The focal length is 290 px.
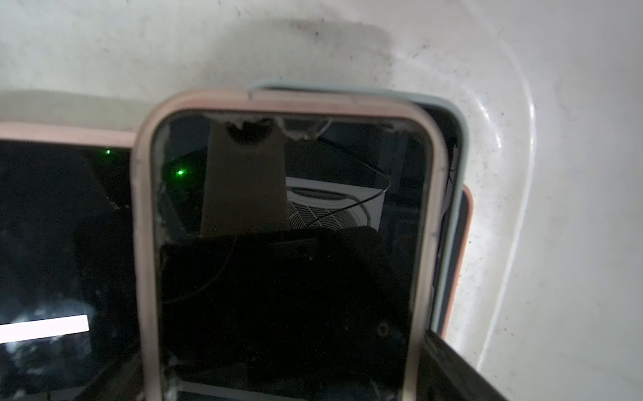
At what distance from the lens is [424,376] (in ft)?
0.315

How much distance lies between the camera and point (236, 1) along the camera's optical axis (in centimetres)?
7.8

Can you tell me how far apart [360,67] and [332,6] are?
0.020m

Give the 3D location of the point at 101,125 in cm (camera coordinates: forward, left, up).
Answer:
(7.7, 6.3, 2.0)

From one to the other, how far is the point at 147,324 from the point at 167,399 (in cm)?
2.1

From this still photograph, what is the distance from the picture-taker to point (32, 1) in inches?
2.48

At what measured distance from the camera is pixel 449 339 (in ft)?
0.532

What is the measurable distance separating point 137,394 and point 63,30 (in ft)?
0.299

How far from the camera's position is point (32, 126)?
69mm

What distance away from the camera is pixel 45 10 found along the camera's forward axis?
6.4 cm

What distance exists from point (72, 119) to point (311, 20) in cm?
7.4

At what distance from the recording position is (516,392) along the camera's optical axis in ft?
0.508

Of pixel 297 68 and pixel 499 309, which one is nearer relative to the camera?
pixel 297 68

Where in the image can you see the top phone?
(287, 269)

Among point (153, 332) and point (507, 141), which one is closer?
point (153, 332)

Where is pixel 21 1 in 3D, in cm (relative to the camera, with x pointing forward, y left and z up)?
(6.2, 7.4, 4.6)

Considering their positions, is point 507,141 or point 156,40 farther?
point 507,141

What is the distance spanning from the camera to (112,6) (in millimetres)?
69
